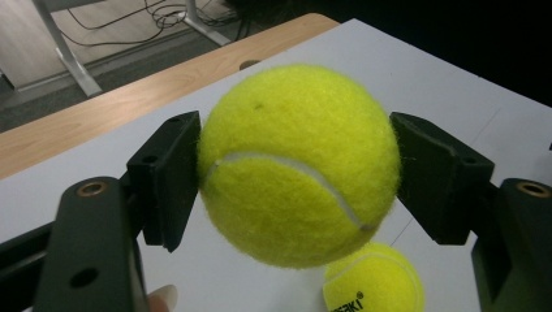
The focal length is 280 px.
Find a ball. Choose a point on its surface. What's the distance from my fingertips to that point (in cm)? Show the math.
Where the fingertips would meet: pixel (288, 143), depth ≈ 10.8 cm
Ball: pixel (372, 284), depth ≈ 17.4 cm
Ahead = object depth − fingertip depth = 17.4 − 10.8 = 6.6 cm
Right of the fingertips ≈ 5.5 cm
Down from the fingertips ≈ 8.4 cm
Total distance = √(ahead² + right² + down²) = √(6.6² + 5.5² + 8.4²) = 12.0 cm
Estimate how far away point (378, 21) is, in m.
1.221
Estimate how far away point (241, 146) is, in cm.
6.6
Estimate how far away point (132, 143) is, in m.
0.310
